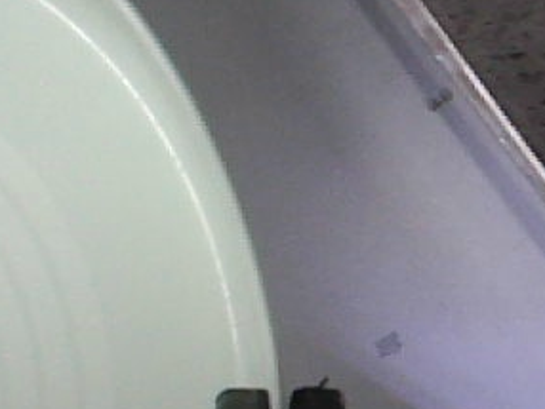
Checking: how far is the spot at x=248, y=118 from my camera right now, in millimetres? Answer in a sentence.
Looking through the camera, the spot at x=248, y=118 is about 254 mm away.
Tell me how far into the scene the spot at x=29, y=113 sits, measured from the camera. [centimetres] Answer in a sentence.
Along the camera's viewing axis, the spot at x=29, y=113 is 15.8 cm out.
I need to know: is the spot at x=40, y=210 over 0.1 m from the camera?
yes
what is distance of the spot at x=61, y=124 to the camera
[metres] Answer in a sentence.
The spot at x=61, y=124 appears at a camera distance of 0.156 m.
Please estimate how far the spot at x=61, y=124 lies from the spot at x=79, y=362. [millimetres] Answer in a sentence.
The vector from the spot at x=61, y=124 to the spot at x=79, y=362 has a length of 39 mm.
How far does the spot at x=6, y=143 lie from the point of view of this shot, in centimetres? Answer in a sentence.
Relative to the camera, the spot at x=6, y=143 sits at a depth of 15.9 cm.
